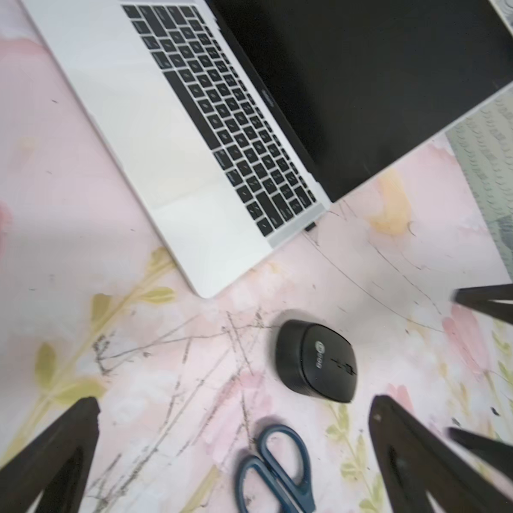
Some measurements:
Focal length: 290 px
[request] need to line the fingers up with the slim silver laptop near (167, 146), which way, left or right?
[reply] left
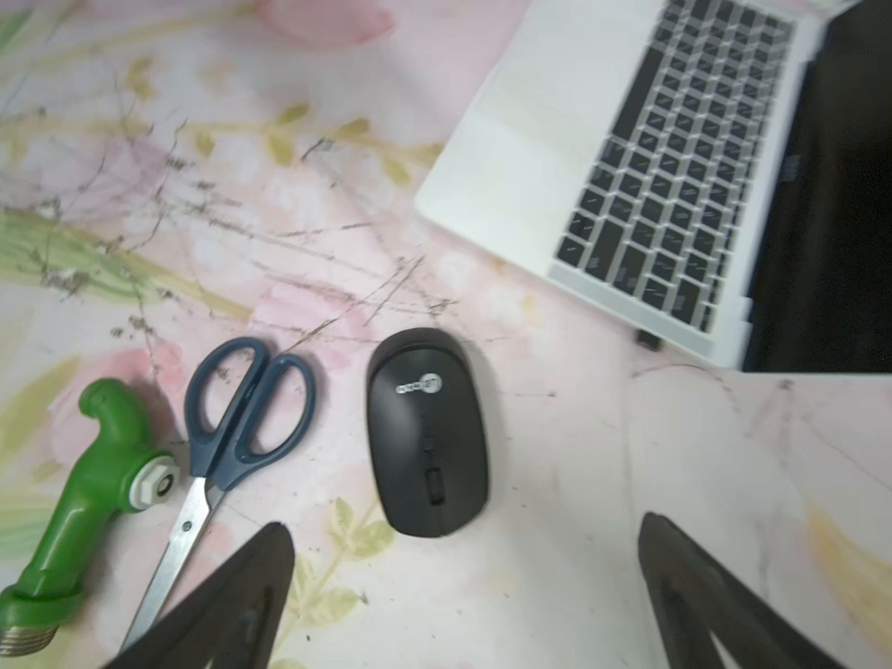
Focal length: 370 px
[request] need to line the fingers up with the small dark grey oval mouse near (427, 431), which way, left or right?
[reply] left
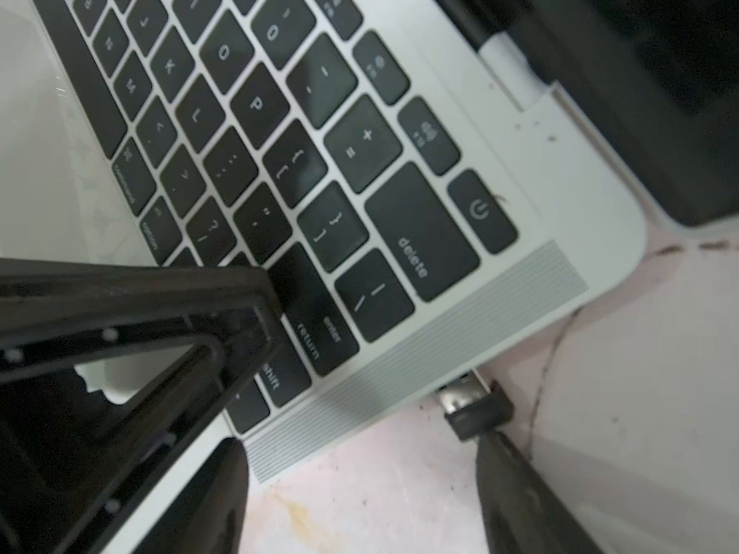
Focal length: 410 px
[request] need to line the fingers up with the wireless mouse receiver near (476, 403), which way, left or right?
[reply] right
